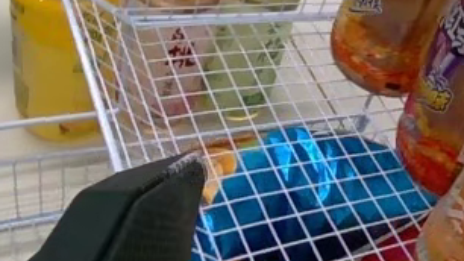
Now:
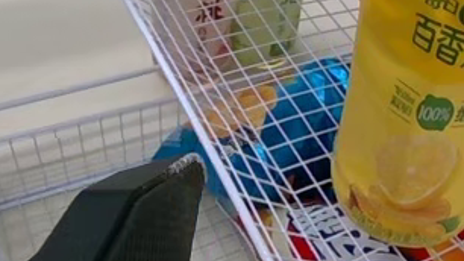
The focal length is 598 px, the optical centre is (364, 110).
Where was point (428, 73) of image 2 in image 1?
moved
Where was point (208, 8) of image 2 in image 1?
[174, 59]
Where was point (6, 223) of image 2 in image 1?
out of view
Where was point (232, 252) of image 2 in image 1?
out of view
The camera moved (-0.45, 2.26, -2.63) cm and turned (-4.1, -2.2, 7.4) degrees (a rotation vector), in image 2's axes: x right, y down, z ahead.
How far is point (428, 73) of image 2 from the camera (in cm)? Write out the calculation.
In image 1: it moved, so can't triangulate
Depth by eye ≈ 17.7 cm
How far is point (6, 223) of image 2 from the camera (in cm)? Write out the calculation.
In image 1: out of view, so can't triangulate
Depth by eye ≈ 37.9 cm
